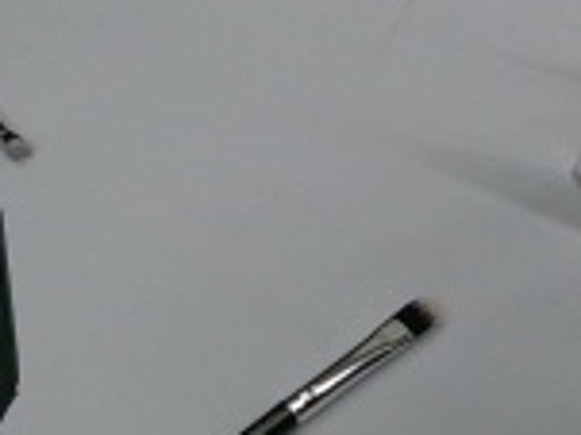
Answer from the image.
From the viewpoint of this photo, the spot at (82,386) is 231 millimeters away.
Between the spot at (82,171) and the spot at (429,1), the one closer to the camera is the spot at (82,171).
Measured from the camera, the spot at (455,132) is 283 millimeters away.
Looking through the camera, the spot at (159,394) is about 228 millimeters away.
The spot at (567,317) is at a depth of 234 millimeters.
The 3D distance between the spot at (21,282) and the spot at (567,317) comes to 161 millimeters.
